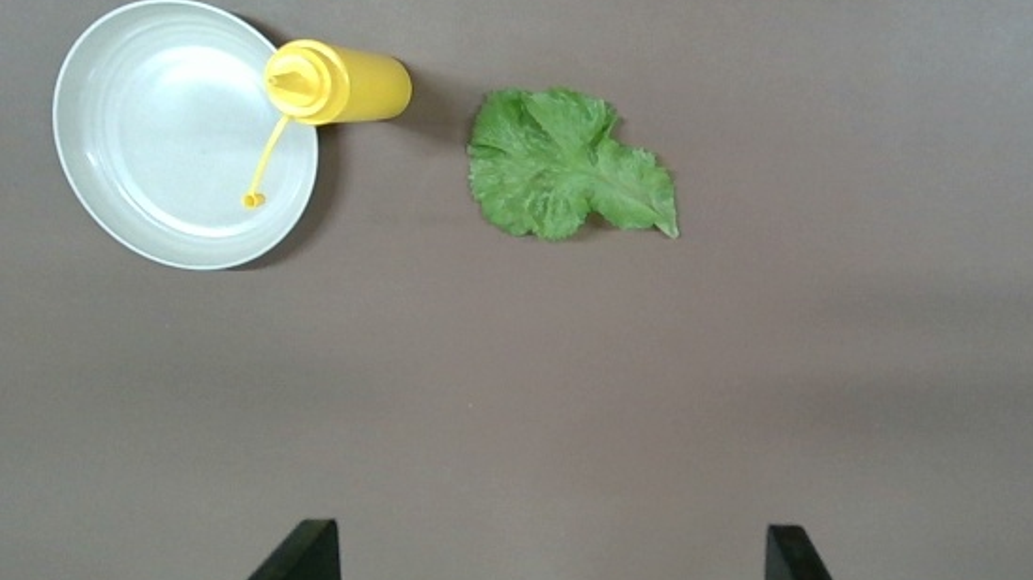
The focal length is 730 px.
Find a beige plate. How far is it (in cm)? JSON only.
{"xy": [142, 132], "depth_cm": 55.5}
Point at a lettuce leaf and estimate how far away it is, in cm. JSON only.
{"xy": [565, 170], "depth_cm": 54.4}
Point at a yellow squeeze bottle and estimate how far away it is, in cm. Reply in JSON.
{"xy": [339, 85], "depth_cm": 41.3}
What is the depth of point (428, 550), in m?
0.64
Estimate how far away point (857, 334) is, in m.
0.58
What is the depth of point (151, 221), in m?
0.57
